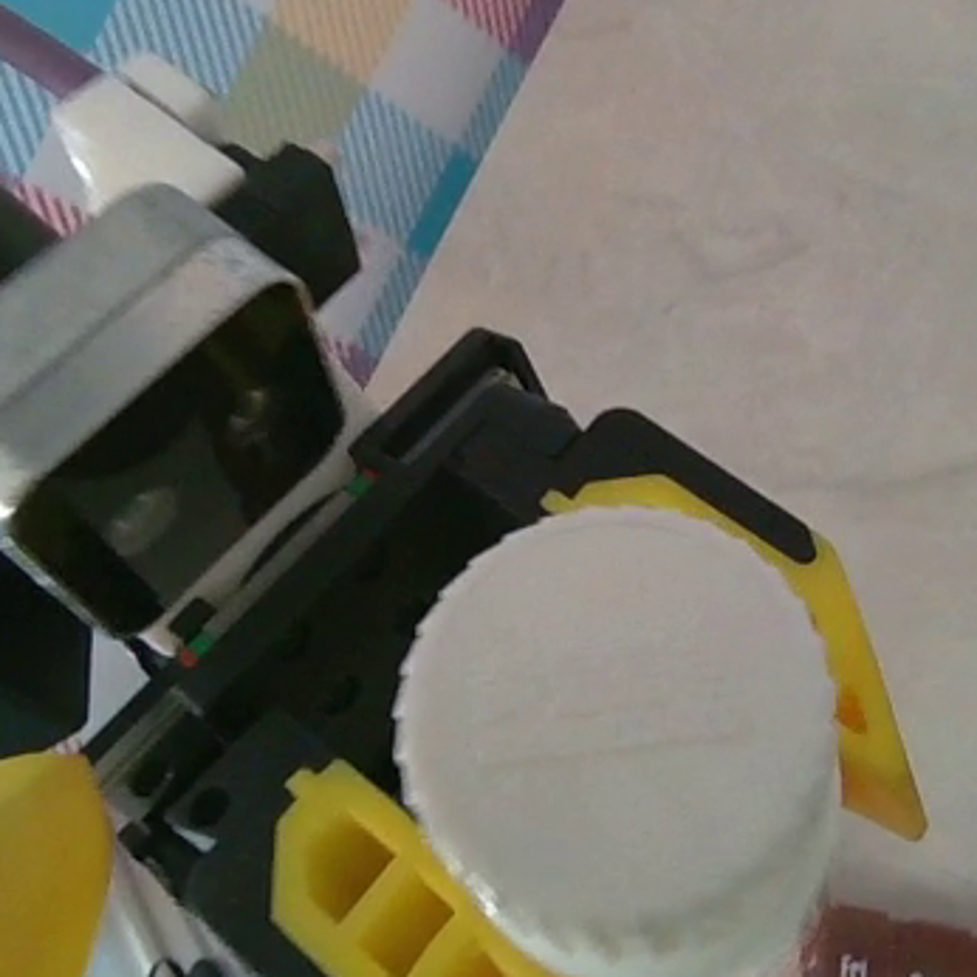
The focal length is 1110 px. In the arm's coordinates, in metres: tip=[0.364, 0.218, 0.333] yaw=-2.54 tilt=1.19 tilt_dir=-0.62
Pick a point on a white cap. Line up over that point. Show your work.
White cap: pixel (614, 698)
Going straight down, the gripper lands at: (581, 811)
Offset right in the picture ≈ 0.002 m
Offset up in the picture ≈ 0.010 m
Picture right, in the arm's axes = (cos(yaw), sin(yaw)) = (cos(-2.54), sin(-2.54)) = (-0.824, -0.566)
Picture up, in the arm's axes = (-sin(yaw), cos(yaw)) = (0.566, -0.824)
Move = offset right * picture right + offset up * picture up = 0.002 * (-0.824, -0.566) + 0.010 * (0.566, -0.824) = (0.004, -0.009) m
Goal = tip + move = (0.364, 0.218) + (0.004, -0.009) = (0.368, 0.209) m
Length of the move = sqrt(0.004^2 + (-0.009)^2) = 0.010 m
Lined up to begin with (within 0.02 m)? 0.010 < 0.02, so yes
